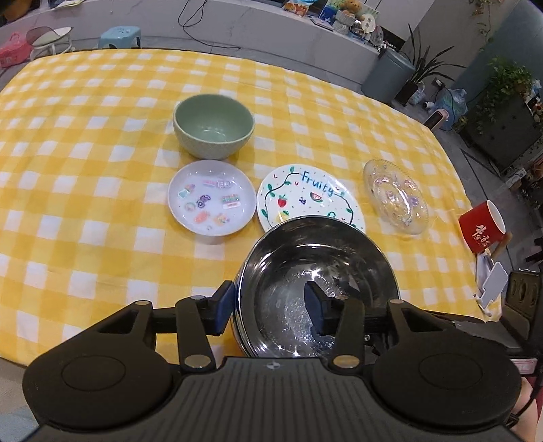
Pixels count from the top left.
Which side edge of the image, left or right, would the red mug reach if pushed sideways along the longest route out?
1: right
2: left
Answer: 2
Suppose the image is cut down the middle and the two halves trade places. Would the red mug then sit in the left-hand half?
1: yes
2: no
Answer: 1
